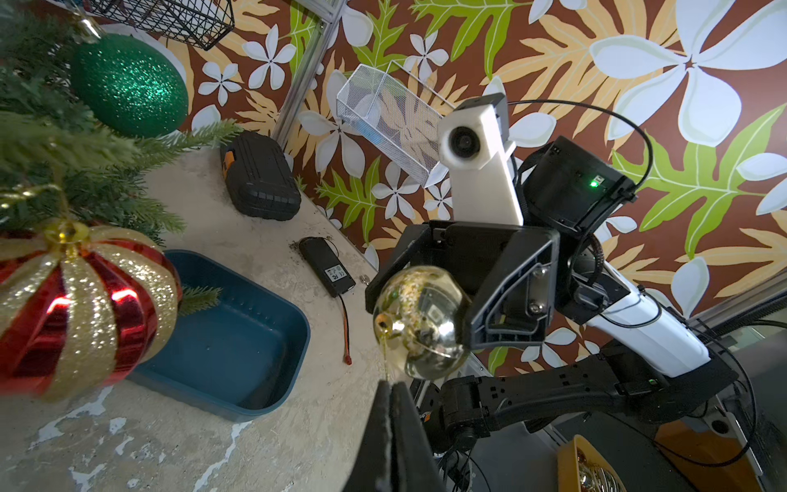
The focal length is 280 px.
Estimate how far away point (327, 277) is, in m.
0.605
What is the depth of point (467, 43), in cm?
58.7
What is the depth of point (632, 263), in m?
0.566
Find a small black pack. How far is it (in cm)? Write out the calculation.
Pixel: (326, 265)
Edges: (306, 237), (346, 292)
Size in pixels = √((346 − 306)² + (292 − 237)²) = 68 px
Actual size ≈ 15.2 cm
Distance from the camera = focal length × actual size ÷ size in pixels = 280 × 15.2 ÷ 68 = 62.6 cm
